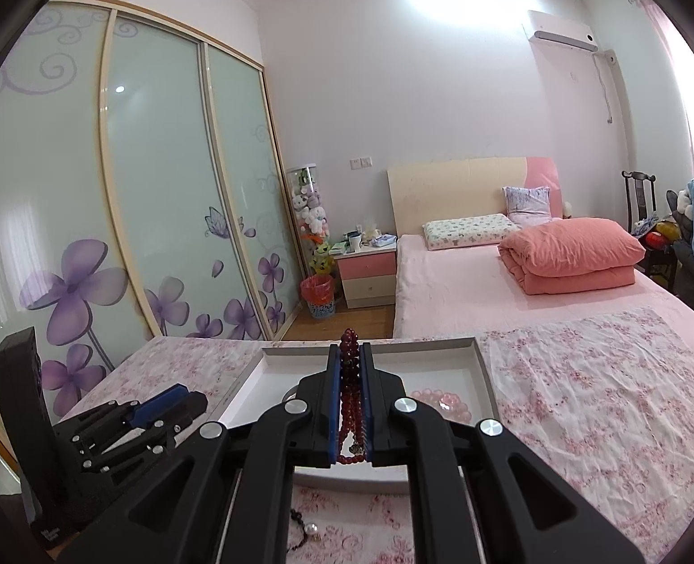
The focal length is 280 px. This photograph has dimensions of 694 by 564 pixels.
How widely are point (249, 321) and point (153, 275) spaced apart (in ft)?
2.500

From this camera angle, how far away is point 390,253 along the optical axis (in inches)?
77.55

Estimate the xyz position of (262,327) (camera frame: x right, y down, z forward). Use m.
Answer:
(-0.568, 0.305, 1.786)

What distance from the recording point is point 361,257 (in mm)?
2029

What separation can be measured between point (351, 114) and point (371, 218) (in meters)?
0.901

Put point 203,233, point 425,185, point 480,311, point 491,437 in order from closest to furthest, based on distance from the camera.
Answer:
point 491,437
point 480,311
point 203,233
point 425,185

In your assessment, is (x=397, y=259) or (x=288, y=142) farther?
(x=288, y=142)

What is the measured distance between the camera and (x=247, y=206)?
1733 millimetres

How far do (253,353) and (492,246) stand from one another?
5.349 ft

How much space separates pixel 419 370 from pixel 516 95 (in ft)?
8.088

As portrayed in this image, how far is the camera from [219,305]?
4.644 ft

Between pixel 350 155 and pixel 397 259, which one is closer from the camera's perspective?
pixel 397 259

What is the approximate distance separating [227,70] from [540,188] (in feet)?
8.386

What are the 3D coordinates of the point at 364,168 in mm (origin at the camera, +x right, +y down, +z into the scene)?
(142, -923, 2117)

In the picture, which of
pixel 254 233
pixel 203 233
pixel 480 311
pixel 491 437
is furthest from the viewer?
pixel 254 233

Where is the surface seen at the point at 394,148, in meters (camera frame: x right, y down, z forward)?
(0.379, -1.070, 2.010)

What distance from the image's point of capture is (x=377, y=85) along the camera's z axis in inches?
71.93

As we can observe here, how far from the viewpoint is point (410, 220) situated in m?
2.117

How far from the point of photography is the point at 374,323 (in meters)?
1.937

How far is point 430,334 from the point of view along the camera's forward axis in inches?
37.34

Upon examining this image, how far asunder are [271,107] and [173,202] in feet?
4.881

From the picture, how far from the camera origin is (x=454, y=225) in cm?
183.5

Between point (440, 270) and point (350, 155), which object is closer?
point (440, 270)
